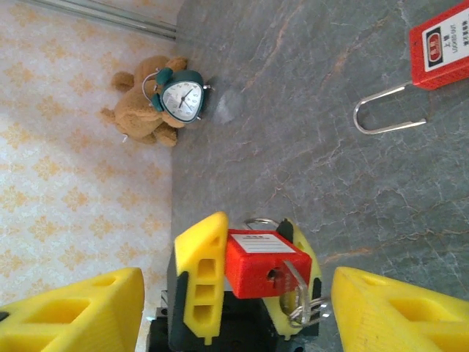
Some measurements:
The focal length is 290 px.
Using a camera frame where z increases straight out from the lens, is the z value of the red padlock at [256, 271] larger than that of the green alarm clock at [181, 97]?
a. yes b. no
b. no
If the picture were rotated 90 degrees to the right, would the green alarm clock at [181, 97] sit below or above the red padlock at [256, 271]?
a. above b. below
a. above
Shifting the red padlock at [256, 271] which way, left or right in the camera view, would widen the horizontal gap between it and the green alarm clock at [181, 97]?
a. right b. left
a. right
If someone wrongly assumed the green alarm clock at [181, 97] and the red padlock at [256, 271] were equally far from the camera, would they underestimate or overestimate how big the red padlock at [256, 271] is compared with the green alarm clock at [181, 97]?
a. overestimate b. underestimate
a. overestimate
